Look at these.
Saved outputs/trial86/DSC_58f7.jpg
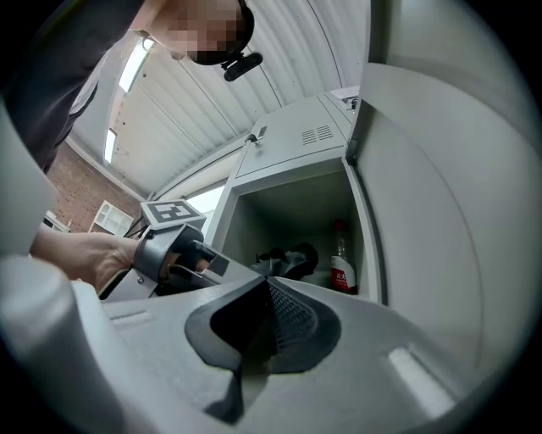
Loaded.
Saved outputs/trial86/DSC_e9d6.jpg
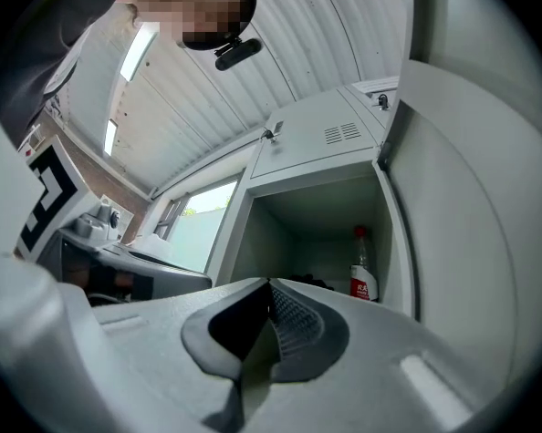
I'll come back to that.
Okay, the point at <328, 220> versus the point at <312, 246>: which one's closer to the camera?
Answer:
The point at <328, 220>
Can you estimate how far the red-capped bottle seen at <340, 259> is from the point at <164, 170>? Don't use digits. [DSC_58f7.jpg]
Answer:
Three hundred forty-one centimetres
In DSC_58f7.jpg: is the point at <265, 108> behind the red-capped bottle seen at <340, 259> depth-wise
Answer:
Yes
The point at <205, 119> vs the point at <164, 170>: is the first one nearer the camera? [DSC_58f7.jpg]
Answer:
Yes
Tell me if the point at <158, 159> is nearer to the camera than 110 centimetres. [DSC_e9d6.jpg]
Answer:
No
